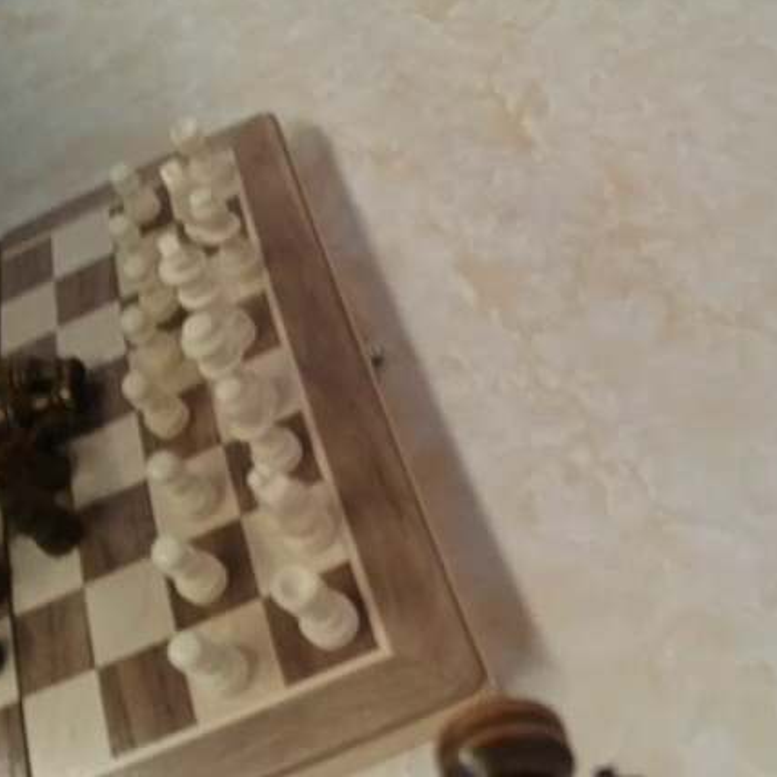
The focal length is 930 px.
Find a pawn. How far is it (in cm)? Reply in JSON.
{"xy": [197, 575], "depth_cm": 26.6}
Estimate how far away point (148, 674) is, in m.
0.262
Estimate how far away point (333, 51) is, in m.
0.480
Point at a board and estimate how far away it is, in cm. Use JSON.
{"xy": [100, 705], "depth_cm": 25.9}
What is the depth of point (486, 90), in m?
0.434
